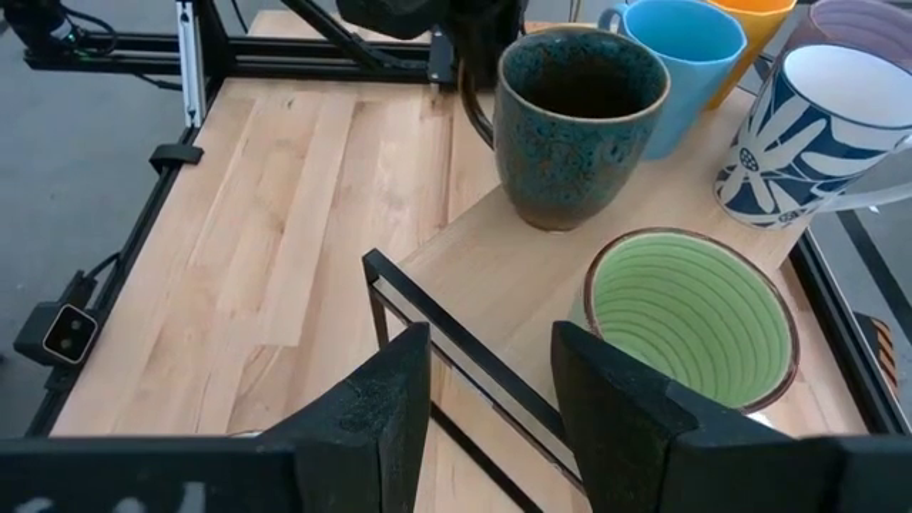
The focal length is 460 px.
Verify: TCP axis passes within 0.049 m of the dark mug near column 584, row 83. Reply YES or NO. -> NO
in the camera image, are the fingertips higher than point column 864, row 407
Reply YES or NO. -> YES
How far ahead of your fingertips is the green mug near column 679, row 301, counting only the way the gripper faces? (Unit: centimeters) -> roughly 11.2 cm
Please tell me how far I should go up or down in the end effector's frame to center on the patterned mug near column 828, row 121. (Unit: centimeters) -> up 3.7 cm
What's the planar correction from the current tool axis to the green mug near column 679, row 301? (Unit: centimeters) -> right 10.3 cm / down 4.5 cm
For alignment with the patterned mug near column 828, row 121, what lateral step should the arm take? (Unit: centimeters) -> right 21.0 cm
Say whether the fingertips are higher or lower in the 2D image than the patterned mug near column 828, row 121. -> lower
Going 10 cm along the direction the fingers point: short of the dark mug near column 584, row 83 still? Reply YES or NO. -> YES
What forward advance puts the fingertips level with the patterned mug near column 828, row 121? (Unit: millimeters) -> roughly 183 mm
